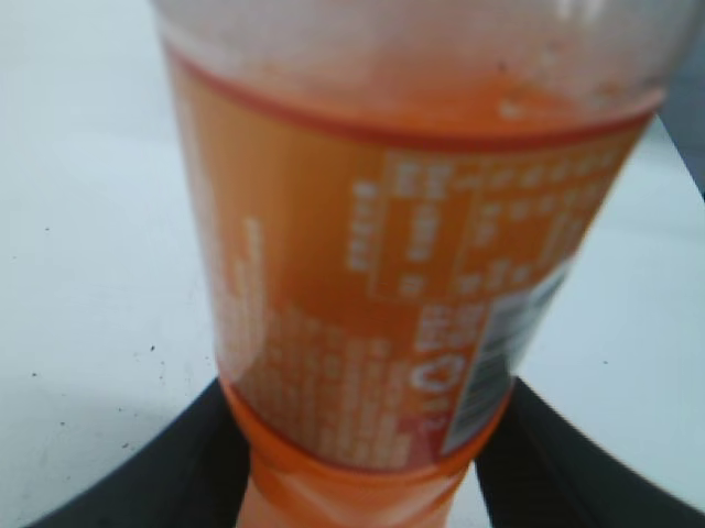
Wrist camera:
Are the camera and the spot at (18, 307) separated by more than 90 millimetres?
yes

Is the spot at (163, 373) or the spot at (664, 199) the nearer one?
the spot at (163, 373)

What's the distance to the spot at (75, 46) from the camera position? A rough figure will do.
364 millimetres

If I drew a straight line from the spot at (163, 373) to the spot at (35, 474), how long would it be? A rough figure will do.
44 millimetres

